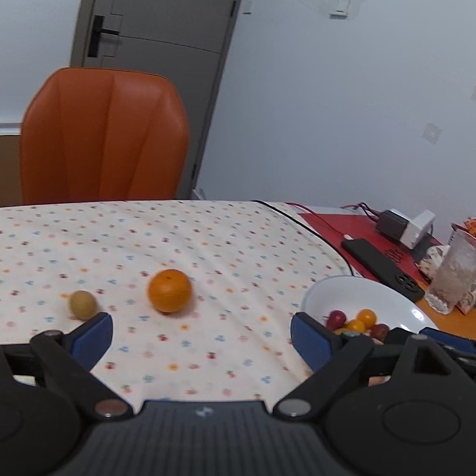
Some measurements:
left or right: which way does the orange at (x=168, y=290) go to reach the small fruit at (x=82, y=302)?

left

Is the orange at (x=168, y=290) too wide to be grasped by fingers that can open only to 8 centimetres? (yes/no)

no

